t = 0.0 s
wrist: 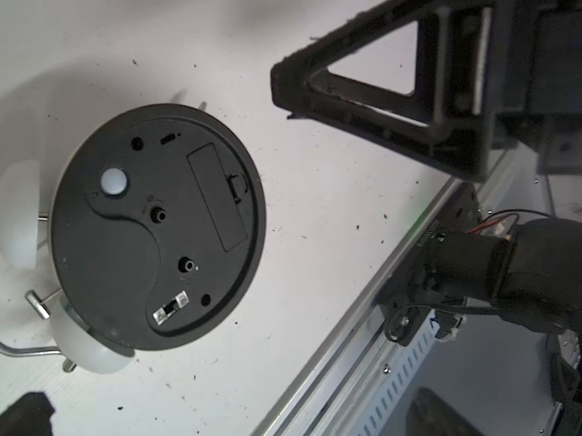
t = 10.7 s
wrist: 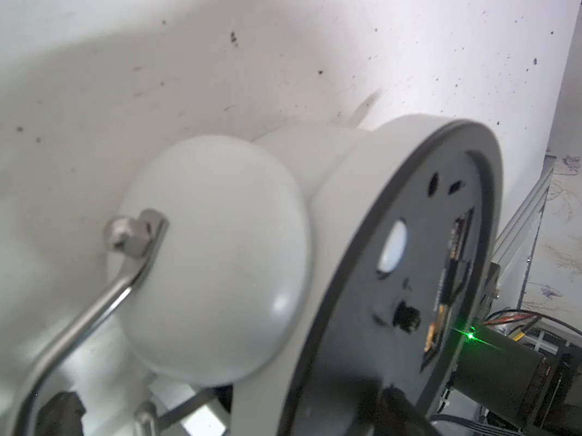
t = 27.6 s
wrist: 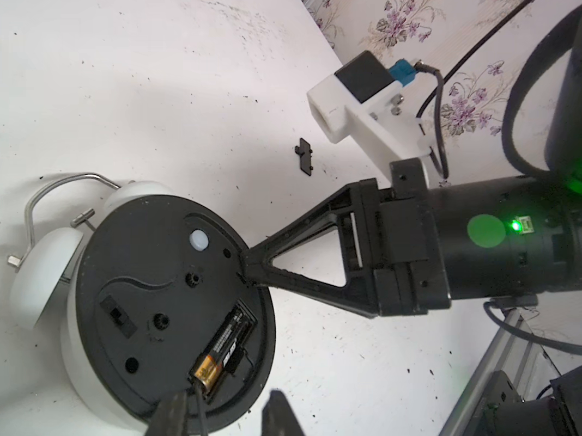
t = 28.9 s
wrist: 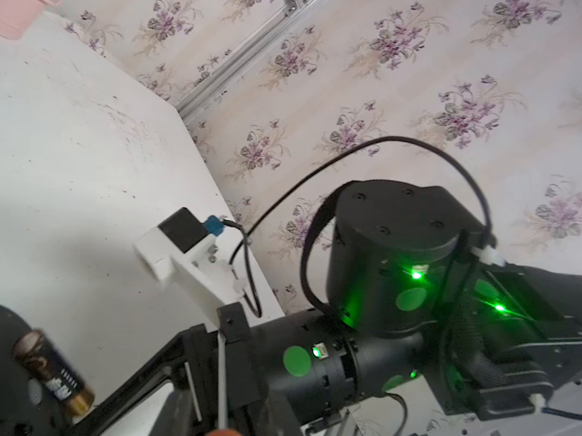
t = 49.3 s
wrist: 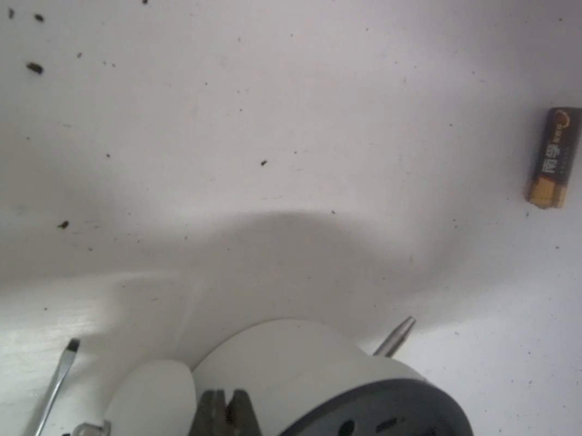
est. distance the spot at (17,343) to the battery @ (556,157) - 25.6 centimeters
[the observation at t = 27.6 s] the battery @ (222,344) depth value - 19.1 centimeters
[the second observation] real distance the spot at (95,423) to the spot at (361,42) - 15.2 centimeters
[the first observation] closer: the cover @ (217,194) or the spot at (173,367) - the cover @ (217,194)
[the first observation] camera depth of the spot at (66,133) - 18.6 centimeters
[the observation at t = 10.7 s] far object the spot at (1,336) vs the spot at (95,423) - the spot at (95,423)
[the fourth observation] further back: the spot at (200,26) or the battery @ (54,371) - the spot at (200,26)
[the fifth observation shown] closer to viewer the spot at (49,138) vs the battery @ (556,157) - the spot at (49,138)
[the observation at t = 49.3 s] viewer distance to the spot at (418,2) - 15.5 centimeters
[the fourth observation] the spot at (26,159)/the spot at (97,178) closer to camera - the spot at (26,159)
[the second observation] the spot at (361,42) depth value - 14.4 centimeters
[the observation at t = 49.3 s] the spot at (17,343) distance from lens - 10.6 centimeters
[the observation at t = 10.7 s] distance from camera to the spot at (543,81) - 39.3 centimeters
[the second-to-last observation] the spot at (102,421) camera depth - 18.4 centimeters
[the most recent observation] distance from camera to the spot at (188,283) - 13.2 centimeters
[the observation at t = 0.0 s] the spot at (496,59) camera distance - 12.2 centimeters
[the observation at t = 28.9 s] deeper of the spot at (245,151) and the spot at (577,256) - the spot at (245,151)
